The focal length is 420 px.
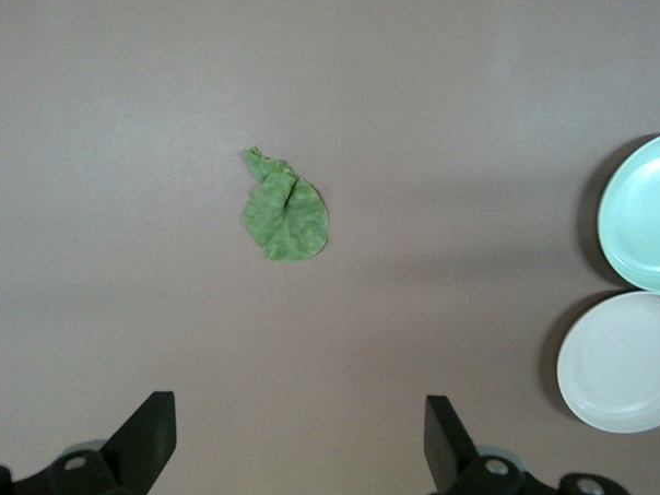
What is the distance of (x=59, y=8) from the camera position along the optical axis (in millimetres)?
486

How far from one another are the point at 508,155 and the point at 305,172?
9.80 inches

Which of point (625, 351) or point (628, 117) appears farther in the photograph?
point (625, 351)

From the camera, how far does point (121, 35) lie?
49.1cm

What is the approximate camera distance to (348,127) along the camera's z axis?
1.679 ft

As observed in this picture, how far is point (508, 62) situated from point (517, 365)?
38.6 centimetres

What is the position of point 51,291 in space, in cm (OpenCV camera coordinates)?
(-36.6, 5.8, 54.9)

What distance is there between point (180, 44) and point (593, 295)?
602mm

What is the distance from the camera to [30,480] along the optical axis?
0.105 metres

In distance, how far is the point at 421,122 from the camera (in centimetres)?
51.1

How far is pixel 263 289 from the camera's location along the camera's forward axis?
54.9 centimetres

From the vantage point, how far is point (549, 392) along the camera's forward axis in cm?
57.7

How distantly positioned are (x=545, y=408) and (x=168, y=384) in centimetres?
52.3

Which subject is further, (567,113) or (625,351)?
(625,351)

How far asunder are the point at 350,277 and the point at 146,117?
31.6cm

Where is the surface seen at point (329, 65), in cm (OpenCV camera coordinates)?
(-0.1, -21.3, 49.8)

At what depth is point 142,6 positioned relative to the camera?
1.594 feet

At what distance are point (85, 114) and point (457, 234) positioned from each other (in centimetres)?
47.8

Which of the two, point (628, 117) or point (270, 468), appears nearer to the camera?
point (628, 117)

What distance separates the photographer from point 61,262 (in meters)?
0.542

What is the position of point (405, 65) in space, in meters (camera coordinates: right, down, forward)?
(0.089, -0.213, 0.498)
